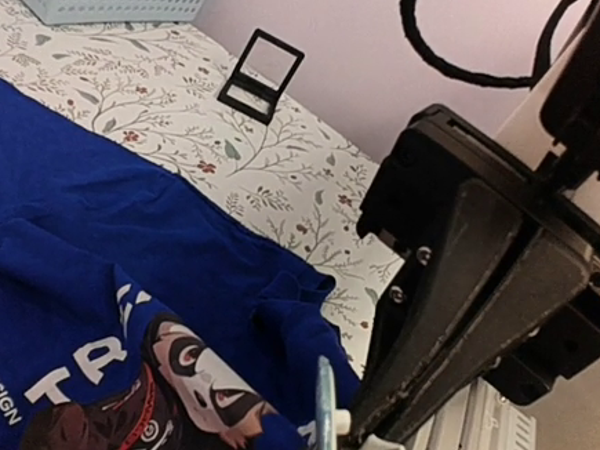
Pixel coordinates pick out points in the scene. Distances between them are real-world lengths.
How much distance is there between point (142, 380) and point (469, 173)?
196 mm

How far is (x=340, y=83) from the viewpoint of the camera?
0.669 m

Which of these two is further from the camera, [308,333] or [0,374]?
[308,333]

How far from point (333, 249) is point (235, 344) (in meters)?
0.163

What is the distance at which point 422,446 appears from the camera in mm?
308

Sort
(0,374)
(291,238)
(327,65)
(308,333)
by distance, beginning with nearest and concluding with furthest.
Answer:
(0,374) < (308,333) < (291,238) < (327,65)

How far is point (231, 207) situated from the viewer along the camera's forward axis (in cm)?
40.1

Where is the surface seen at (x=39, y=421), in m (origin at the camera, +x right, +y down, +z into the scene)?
(-0.129, 0.096, 0.194)

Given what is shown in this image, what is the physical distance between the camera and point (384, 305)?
154mm

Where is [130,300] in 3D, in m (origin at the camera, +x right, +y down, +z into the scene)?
(-0.096, 0.042, 0.252)

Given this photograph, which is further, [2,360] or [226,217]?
[226,217]

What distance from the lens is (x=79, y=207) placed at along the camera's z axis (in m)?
0.302

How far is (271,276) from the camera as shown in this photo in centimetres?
35.8

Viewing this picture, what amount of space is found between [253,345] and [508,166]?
0.216 m

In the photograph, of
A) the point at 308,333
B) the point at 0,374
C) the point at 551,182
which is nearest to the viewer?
the point at 551,182

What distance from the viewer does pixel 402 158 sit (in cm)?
14.4

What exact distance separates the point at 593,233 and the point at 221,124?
0.422 meters

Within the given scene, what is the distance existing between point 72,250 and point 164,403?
4.22 inches

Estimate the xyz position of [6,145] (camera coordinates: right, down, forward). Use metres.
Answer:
(-0.222, -0.060, 0.305)

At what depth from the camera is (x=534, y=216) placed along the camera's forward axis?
0.121 metres

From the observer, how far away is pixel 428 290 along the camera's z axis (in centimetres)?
11.2

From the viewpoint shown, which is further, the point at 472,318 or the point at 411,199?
the point at 411,199

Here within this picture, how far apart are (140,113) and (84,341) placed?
26.1 cm
